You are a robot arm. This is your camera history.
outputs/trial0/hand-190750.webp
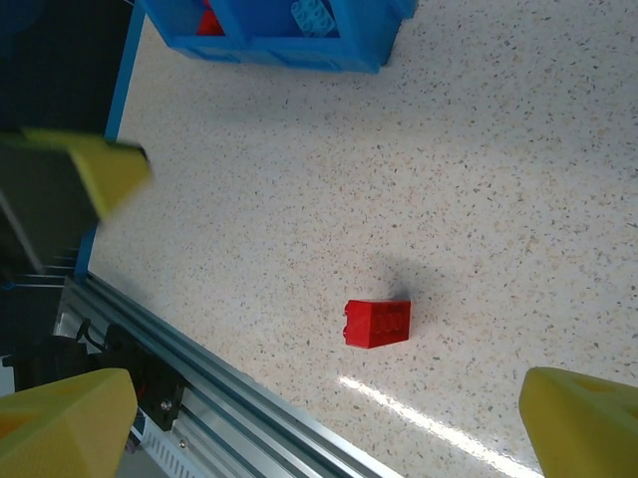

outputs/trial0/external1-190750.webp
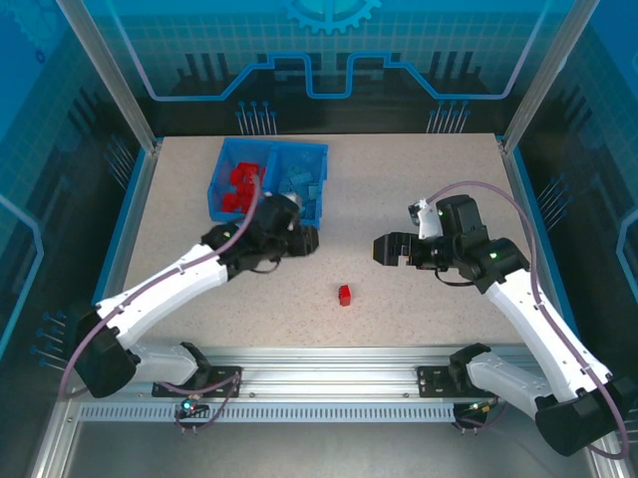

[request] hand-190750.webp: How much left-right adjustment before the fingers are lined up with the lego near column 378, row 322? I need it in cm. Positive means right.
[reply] 3.9
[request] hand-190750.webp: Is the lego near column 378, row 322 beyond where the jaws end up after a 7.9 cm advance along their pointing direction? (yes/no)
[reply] Yes
